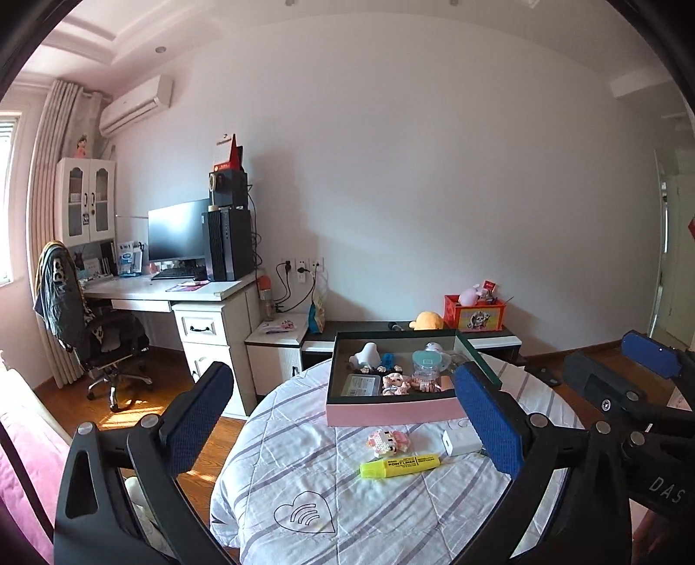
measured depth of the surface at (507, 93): 1.17 m.
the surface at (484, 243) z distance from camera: 1.42 m.
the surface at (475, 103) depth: 1.23 m.
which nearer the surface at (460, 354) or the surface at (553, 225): The surface at (460, 354).
